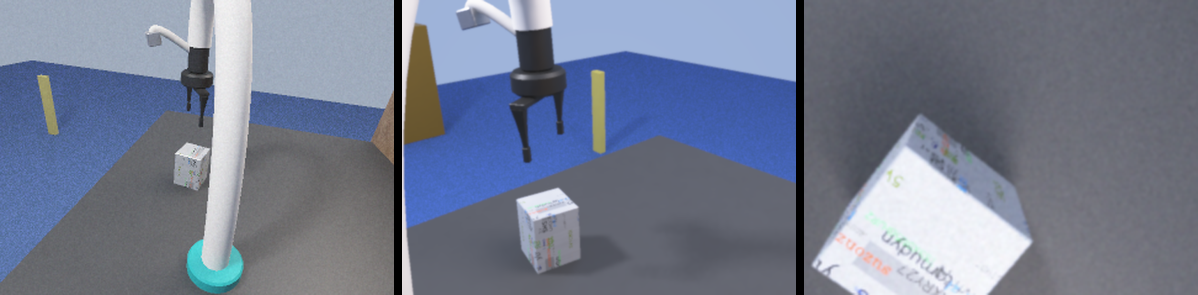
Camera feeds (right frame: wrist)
[request] Range to the box at x=926, y=235?
[reply] 22.9 cm
[request] Let me know the depth of the surface at x=1077, y=202.
[reply] 31.8 cm
[request] How far is the box at x=926, y=235 located from the surface at x=1057, y=80?
[reply] 11.6 cm
